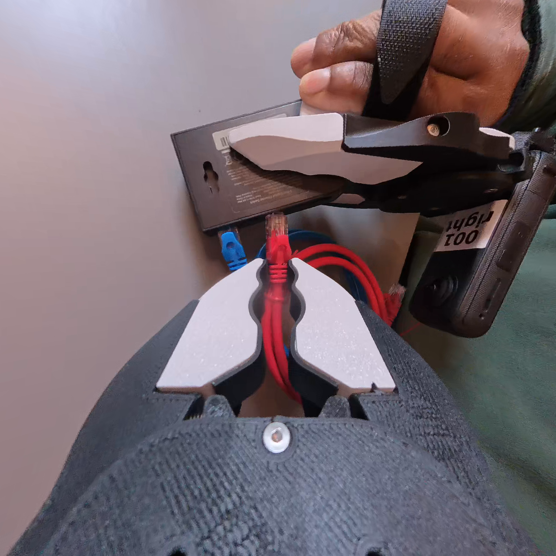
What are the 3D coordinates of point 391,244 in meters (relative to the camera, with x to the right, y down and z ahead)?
(0.136, -0.040, 0.281)

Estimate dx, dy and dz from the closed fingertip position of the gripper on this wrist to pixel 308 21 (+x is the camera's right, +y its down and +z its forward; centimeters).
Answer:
(2.7, -21.4, 5.8)

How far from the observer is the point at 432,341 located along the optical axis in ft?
0.78

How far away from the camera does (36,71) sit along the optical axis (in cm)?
11.2

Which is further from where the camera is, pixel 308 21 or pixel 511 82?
pixel 308 21

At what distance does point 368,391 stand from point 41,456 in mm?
162

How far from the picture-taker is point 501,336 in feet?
0.69

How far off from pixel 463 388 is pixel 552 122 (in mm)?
244

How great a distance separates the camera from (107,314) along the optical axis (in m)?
0.13

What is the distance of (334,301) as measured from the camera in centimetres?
9.5

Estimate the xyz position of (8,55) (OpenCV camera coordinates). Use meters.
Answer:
(-0.123, -0.102, 0.107)

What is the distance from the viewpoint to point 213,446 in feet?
0.16

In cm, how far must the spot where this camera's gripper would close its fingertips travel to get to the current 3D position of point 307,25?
21.9

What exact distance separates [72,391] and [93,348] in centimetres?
2.3

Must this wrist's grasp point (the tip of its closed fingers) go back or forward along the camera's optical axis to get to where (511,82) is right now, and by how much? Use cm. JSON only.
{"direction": "back", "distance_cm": 3.9}

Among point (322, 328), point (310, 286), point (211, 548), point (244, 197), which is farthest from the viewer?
point (244, 197)

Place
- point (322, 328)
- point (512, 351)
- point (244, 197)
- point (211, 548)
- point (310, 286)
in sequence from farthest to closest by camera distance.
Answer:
point (512, 351), point (244, 197), point (310, 286), point (322, 328), point (211, 548)

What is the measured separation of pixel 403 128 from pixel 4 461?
0.23 metres

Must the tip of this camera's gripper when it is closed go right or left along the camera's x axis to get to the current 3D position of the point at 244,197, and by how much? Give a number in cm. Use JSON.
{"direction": "left", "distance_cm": 1.8}

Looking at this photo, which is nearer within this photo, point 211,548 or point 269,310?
point 211,548

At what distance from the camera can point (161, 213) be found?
0.469ft

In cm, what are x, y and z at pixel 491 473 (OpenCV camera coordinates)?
(17.1, 15.7, 18.6)

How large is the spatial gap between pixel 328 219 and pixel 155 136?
0.490ft

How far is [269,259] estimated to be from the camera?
5.28 inches

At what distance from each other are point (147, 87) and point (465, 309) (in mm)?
222

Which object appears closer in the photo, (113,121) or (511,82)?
(511,82)

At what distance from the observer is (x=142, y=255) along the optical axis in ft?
0.45
